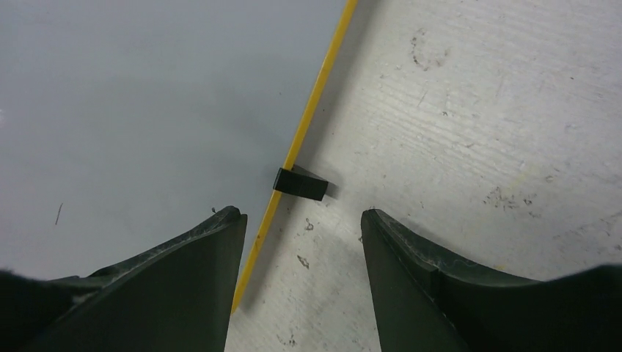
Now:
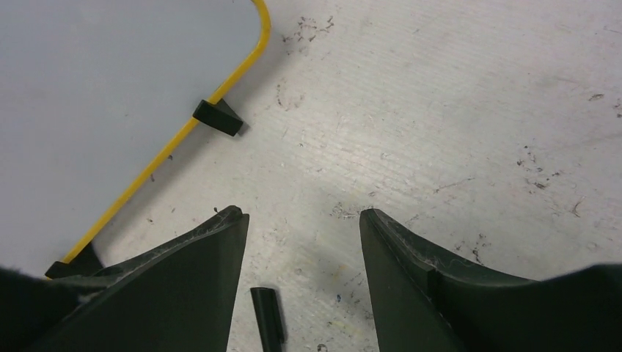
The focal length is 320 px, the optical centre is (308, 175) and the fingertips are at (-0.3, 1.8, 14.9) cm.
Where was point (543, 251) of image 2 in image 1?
out of view
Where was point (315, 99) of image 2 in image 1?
[465, 54]
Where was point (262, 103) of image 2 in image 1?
[391, 62]
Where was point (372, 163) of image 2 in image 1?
[551, 138]
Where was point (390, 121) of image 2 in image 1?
[584, 80]
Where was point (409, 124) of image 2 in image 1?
[617, 83]
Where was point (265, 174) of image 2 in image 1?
[396, 149]
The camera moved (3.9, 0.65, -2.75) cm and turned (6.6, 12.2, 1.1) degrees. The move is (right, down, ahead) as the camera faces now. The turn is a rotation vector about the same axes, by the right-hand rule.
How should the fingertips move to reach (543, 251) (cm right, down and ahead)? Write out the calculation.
Same point in image 1: out of view, so can't triangulate
Depth ≈ 15.8 cm
Right of the camera ≈ 11.8 cm
Down from the camera ≈ 3.8 cm
Offset = (right, down, depth) - fingertips = (11.8, 3.8, 15.8) - (-0.3, 1.8, 14.9) = (12.1, 2.0, 0.9) cm
Would the fingertips close on that exact spot? no
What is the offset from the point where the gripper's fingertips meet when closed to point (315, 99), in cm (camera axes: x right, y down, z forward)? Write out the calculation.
Same point in image 1: (465, 54)
Lens distortion: small
Corrected for the turn = (465, 54) rotated by (-6.6, -12.2, -1.1) degrees = (382, 100)
Parallax in x = 382 - 315 = 67 px
Pixels from centre = 382 - 308 = 74 px
Depth = (focal length · move right - pixels from centre · move ahead) / parallax = (320 · 3.9 - 74 · (-2.75)) / 67 = (1248 - (-203.5)) / 67 = 1451.5 / 67 = 21.7 cm
Right of the camera = (x - centre x) · depth / focal length = (315 - 308) · 21.7 / 320 = 0.5 cm
Down from the camera = (y - centre y) · depth / focal length = (99 - 175) · 21.7 / 320 = -5.2 cm
Offset = (right, down, depth) - fingertips = (0.5, -5.2, 21.7) - (-0.3, 1.8, 14.9) = (0.8, -7.0, 6.8) cm
Would the fingertips close on that exact spot? no
